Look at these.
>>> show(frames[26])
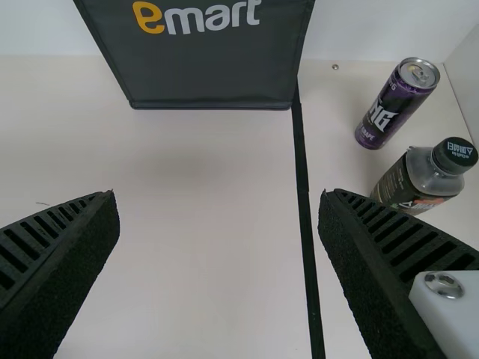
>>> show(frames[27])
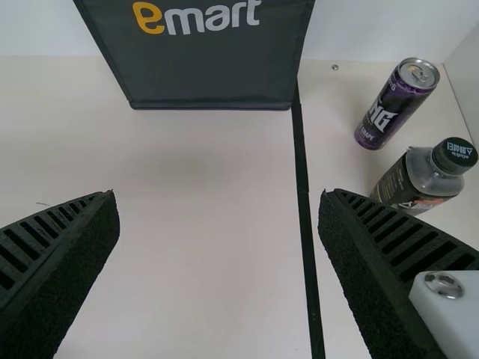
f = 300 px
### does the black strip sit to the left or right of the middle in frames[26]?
right

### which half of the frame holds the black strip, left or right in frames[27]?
right

